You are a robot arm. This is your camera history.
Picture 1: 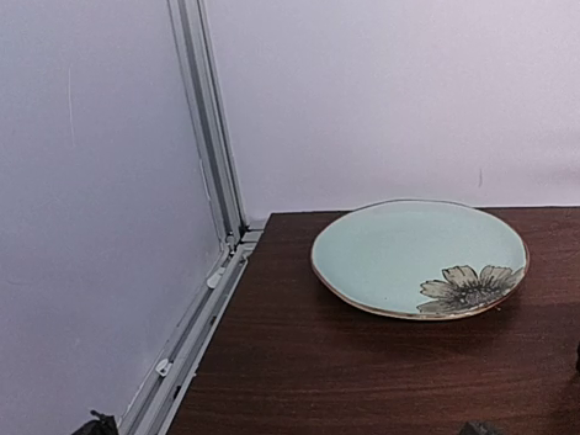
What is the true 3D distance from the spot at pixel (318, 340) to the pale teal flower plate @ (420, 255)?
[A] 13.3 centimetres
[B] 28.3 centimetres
[A]
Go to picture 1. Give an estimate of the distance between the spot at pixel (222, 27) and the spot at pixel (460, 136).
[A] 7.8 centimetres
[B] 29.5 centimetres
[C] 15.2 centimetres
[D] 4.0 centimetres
[B]
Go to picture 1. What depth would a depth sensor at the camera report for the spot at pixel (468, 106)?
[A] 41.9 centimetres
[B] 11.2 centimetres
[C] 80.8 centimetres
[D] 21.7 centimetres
[A]
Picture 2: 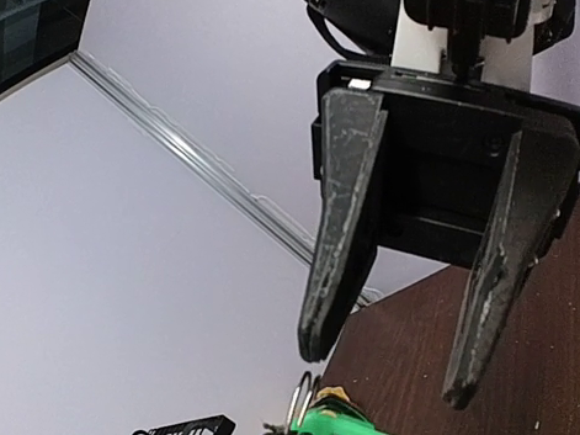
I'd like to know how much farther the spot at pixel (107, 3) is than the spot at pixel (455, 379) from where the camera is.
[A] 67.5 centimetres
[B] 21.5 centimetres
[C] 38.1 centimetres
[A]
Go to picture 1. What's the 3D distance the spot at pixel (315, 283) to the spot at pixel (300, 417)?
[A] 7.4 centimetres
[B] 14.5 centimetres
[B]
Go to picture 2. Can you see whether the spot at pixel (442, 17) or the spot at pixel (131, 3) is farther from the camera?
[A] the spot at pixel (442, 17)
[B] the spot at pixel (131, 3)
[B]
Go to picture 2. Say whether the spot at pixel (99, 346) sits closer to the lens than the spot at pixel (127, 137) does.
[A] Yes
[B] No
[A]
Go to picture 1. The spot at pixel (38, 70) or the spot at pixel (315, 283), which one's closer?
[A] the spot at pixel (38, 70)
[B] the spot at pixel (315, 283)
[A]
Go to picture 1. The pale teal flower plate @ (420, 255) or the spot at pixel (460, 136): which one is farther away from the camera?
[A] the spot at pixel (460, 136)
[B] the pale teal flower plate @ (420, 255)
[A]
